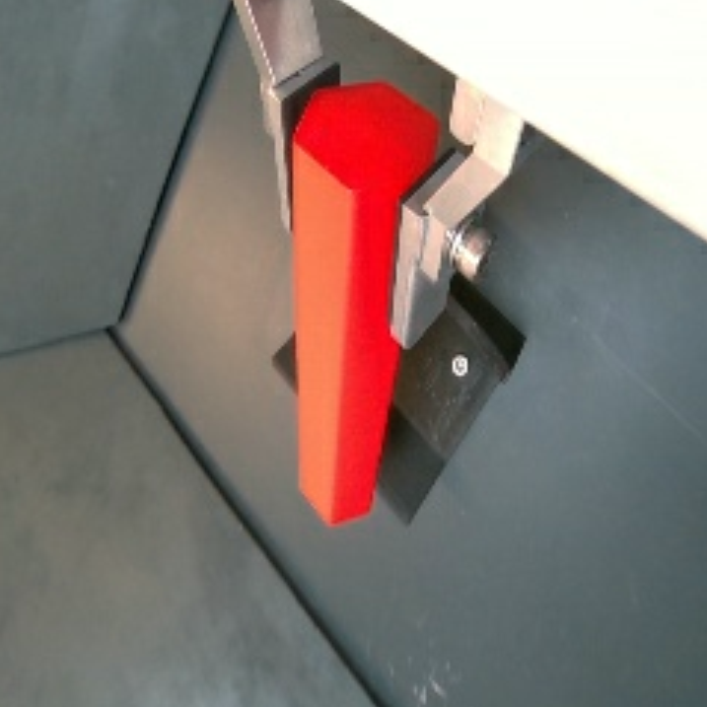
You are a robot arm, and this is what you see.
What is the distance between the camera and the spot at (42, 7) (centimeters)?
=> Roughly 30.1 cm.
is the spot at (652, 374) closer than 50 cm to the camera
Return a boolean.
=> True
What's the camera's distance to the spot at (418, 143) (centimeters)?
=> The camera is 12.2 cm from the spot at (418, 143).
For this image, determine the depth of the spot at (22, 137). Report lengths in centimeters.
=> Somewhere near 33.2 cm.
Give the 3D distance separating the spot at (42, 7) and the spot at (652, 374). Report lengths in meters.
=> It comes to 0.418 m.
